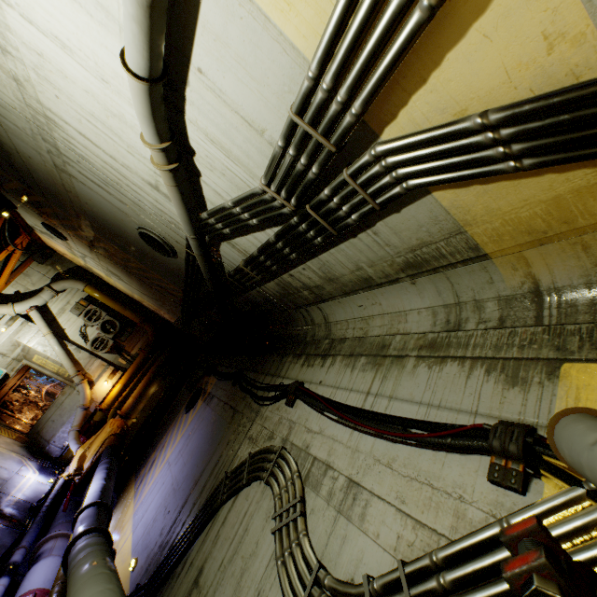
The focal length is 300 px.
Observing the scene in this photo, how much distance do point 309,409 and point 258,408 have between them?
5.17ft

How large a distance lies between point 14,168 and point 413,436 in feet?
29.7

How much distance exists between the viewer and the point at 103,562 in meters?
3.54

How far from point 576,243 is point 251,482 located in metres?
4.25

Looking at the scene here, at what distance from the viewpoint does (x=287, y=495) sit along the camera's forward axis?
3219mm

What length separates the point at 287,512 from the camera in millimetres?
3055

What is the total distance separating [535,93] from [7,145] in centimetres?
787

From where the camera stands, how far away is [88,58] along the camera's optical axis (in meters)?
2.71

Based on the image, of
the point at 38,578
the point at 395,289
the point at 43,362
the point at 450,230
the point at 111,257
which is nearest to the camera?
the point at 450,230

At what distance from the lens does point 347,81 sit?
170cm

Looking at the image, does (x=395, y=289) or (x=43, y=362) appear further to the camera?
(x=43, y=362)

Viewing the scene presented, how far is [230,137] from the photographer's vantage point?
8.84 feet

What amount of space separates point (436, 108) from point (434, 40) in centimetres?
33

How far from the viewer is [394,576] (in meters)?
1.91

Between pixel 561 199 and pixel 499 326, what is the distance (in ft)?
3.49

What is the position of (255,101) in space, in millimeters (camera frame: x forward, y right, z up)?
(2264, -329, 1496)

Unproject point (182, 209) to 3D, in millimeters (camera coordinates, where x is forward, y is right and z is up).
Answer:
(3734, -1453, 1114)

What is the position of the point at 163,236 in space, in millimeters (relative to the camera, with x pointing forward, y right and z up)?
(5598, -2528, 1163)

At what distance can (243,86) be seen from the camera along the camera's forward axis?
220cm

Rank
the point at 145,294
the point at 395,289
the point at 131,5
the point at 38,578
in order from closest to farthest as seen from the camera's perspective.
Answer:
the point at 131,5, the point at 395,289, the point at 38,578, the point at 145,294

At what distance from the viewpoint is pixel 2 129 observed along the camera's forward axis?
16.4ft

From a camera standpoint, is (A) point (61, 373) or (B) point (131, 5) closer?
(B) point (131, 5)
